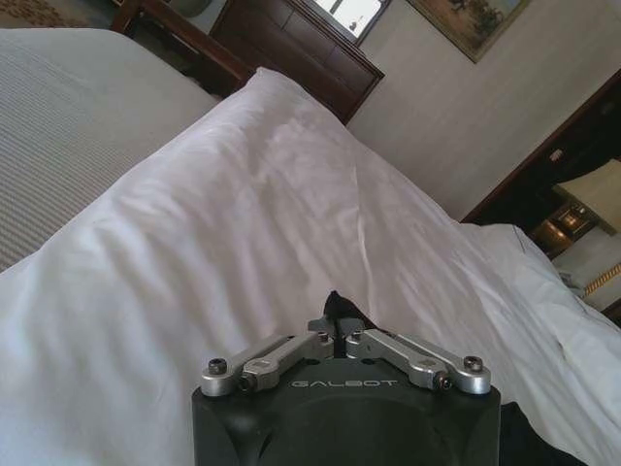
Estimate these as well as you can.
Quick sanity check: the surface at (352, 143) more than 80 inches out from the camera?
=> Nope
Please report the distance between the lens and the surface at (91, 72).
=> Approx. 35.0 inches
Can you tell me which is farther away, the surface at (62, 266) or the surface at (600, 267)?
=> The surface at (600, 267)
